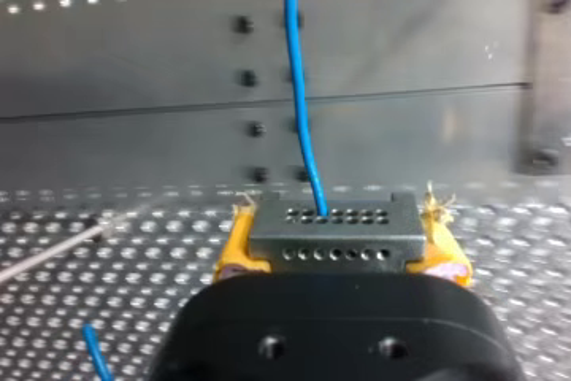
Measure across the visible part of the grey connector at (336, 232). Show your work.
Real span: about 4.3 cm
Opposite edges: (251, 233), (424, 231)
Apparent span = sqrt((424 - 251)^2 + (233 - 231)^2) = 173 px
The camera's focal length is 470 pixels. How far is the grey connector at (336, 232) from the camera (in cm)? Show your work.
Depth = focal length * real span / apparent span = 470 * 4.3 / 173 = 11.7 cm
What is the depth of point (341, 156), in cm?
29.6
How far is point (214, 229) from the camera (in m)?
0.330
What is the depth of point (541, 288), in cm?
29.5
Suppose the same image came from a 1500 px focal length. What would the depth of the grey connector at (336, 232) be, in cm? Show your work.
Depth = focal length * real span / apparent span = 1500 * 4.3 / 173 = 37.3 cm
